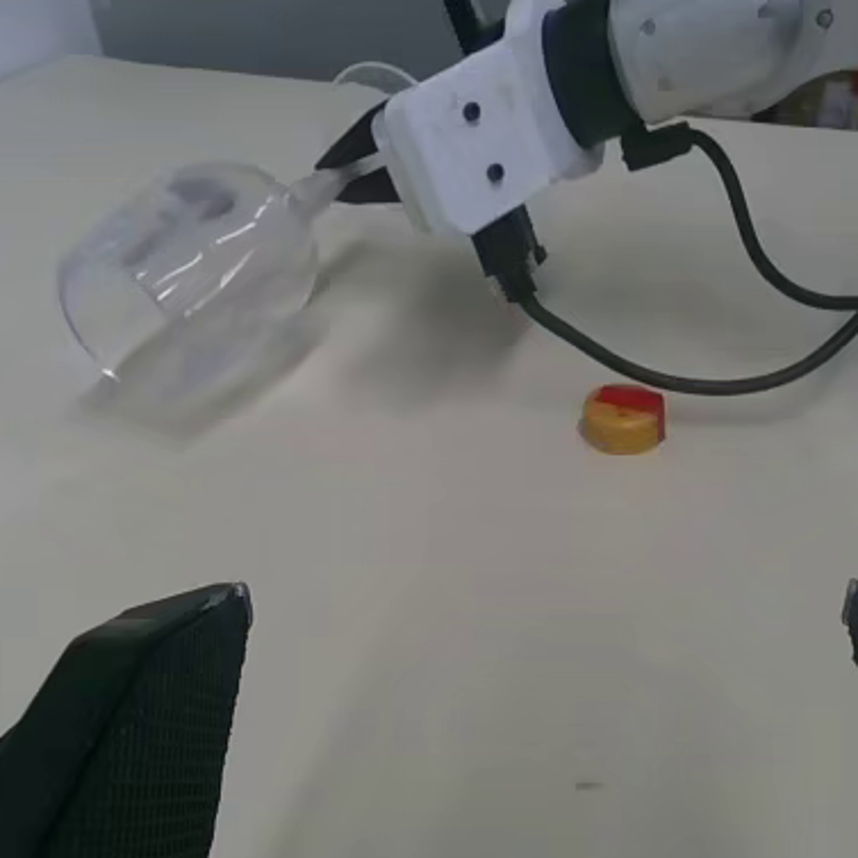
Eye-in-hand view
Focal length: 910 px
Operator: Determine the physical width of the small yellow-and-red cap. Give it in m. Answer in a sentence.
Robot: To grasp the small yellow-and-red cap, the gripper must open about 0.029m.
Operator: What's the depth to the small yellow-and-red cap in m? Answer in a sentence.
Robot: Measured from the camera, the small yellow-and-red cap is 0.314m away.
